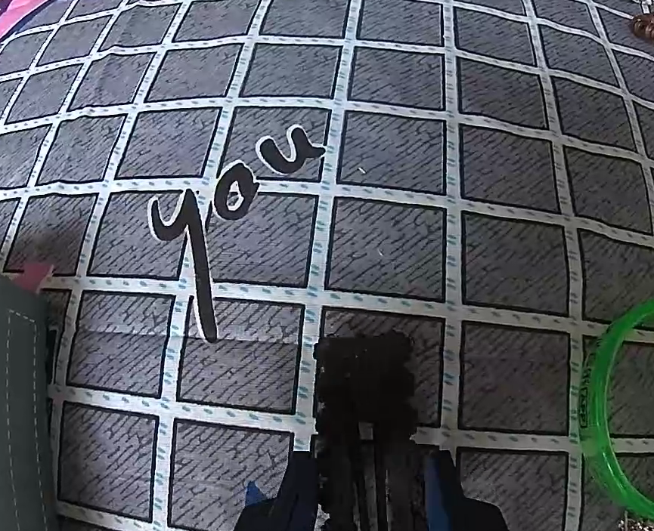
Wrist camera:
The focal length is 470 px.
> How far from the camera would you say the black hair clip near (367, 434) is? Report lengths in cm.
11.9 centimeters.
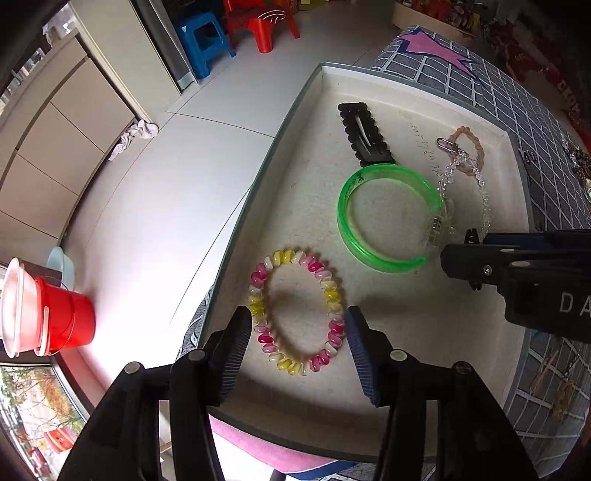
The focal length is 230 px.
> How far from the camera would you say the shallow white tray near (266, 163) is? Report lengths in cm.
13.5 centimeters.
